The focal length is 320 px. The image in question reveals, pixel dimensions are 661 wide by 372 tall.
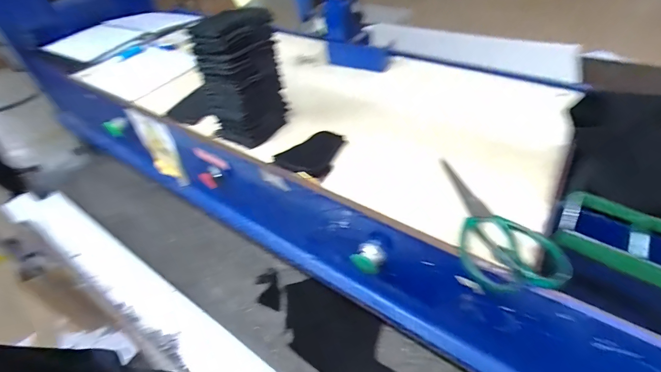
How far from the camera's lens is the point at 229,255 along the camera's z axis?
2.448ft

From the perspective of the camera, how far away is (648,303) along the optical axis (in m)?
0.432

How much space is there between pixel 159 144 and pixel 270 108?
0.293m

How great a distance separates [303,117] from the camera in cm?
56.9

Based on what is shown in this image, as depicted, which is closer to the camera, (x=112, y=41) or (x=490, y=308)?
(x=490, y=308)

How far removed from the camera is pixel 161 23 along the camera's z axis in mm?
906

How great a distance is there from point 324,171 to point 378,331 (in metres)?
0.337

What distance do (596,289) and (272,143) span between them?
1.723 feet

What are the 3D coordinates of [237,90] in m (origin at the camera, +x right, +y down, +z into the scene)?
(-0.129, -0.133, 0.450)

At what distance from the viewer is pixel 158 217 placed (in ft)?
2.715

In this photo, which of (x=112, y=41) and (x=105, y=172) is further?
(x=105, y=172)

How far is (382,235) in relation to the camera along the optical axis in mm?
439

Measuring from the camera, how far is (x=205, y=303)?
676mm

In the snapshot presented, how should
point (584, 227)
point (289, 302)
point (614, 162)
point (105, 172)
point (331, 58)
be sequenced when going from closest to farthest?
point (584, 227)
point (614, 162)
point (289, 302)
point (331, 58)
point (105, 172)

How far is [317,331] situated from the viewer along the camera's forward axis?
62.9 centimetres

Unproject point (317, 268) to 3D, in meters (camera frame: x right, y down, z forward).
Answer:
(-0.023, 0.145, 0.572)

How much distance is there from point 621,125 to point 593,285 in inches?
8.96

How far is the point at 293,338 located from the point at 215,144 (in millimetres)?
389

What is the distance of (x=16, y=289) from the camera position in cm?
132.1

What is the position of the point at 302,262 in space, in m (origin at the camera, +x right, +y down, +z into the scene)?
(-0.050, 0.136, 0.580)

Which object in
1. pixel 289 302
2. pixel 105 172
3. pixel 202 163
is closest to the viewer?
pixel 202 163

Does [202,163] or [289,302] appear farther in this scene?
[289,302]

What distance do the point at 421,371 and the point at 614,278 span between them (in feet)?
1.072
